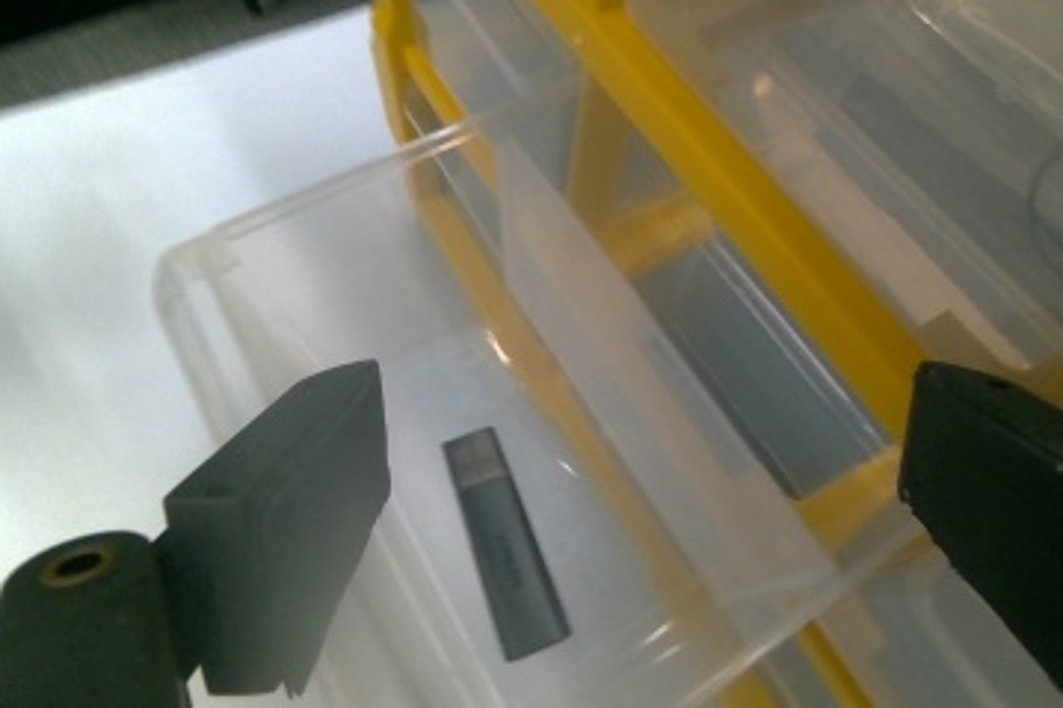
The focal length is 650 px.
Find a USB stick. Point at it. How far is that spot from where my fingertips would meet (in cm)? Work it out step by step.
Where the fingertips would meet: at (636, 389), depth ≈ 11.2 cm
USB stick: at (507, 540), depth ≈ 17.6 cm
Forward = object depth − fingertip depth = 17.6 − 11.2 = 6.4 cm
Right of the fingertips ≈ -3.0 cm
Down from the fingertips ≈ 4.5 cm
Distance = √(forward² + right² + down²) = √(6.4² + (-3.0)² + 4.5²) = 8.4 cm
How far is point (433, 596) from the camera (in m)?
0.280
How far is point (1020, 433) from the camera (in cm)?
7.1
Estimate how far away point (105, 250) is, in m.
0.339
